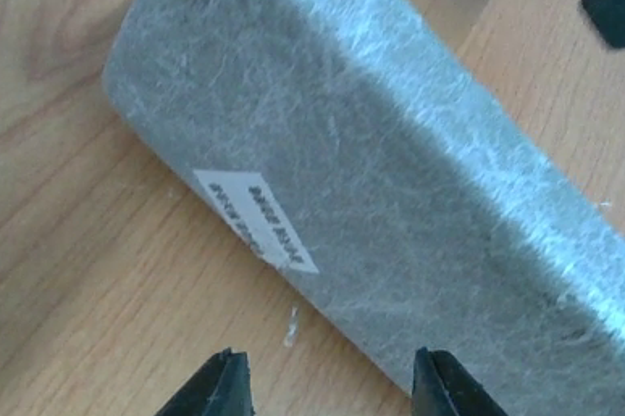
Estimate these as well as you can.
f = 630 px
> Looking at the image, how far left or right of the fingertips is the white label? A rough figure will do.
left: 0.02 m
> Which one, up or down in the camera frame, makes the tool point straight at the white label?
up
